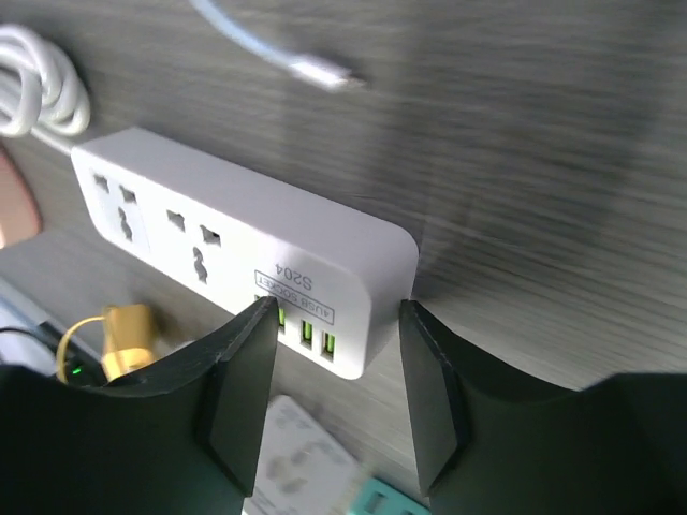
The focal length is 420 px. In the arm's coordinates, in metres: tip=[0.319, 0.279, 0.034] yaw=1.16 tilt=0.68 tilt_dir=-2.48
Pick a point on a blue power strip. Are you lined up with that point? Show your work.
Blue power strip: at (378, 499)
Spot straight below the gripper: (337, 307)
Gap right in the picture ≈ 0.016 m
Gap up in the picture ≈ -0.134 m
Picture right, in the arm's axes = (cos(yaw), sin(yaw)) = (cos(1.16), sin(1.16)) = (0.399, 0.917)
Picture up, in the arm's axes = (-sin(yaw), cos(yaw)) = (-0.917, 0.399)
Move = gap right * picture right + gap up * picture up = 0.016 * (0.399, 0.917) + (-0.134) * (-0.917, 0.399) = (0.129, -0.039) m
Target = tip + move = (0.319, 0.279) + (0.129, -0.039) = (0.448, 0.240) m
Length of the move = sqrt(0.129^2 + (-0.039)^2) = 0.135 m
Lined up (within 0.02 m)? 0.135 >= 0.02, so no
